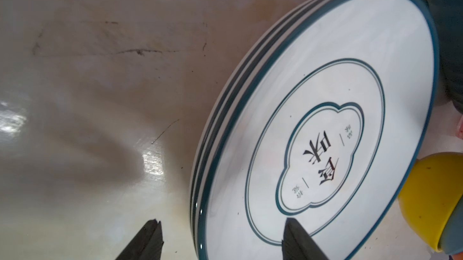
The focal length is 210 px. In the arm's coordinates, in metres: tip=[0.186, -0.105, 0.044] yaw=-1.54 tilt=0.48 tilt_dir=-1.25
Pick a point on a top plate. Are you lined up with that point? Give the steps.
Top plate: pixel (324, 127)
Where the gripper would land: (211, 225)
Gap right in the picture ≈ 0.087 m
Gap up in the picture ≈ 0.024 m
Picture right, in the arm's axes = (cos(yaw), sin(yaw)) = (cos(-1.54), sin(-1.54)) = (0.031, -1.000)
Picture up, in the arm's axes = (-sin(yaw), cos(yaw)) = (1.000, 0.031)
Move = gap right × picture right + gap up × picture up = 0.087 × (0.031, -1.000) + 0.024 × (1.000, 0.031) = (0.027, -0.086) m
New position = tip + move = (0.186, -0.105) + (0.027, -0.086) = (0.213, -0.191) m
Distance to move = √(0.027² + (-0.086)²) = 0.090 m
Lined up (within 0.02 m)? 0.090 ≥ 0.02, so no
